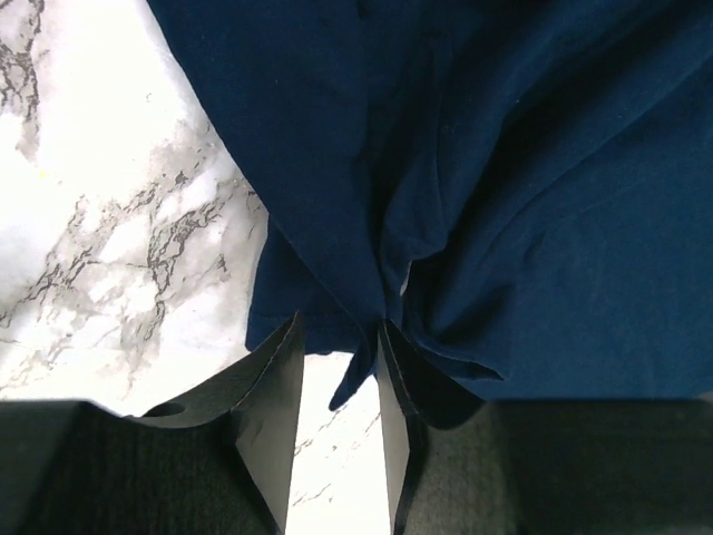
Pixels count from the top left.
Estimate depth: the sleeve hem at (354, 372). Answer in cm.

Its depth is about 16.9 centimeters.

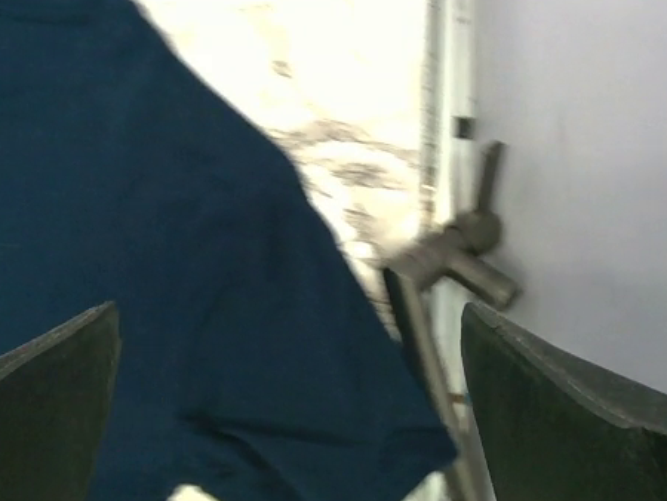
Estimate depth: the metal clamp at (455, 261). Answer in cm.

Its depth is about 33.4 centimeters.

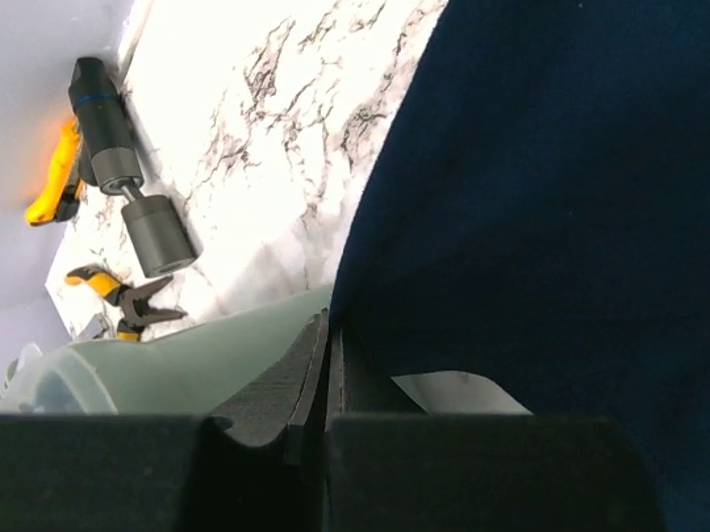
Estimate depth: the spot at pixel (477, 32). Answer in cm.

Its depth is about 12.7 centimeters.

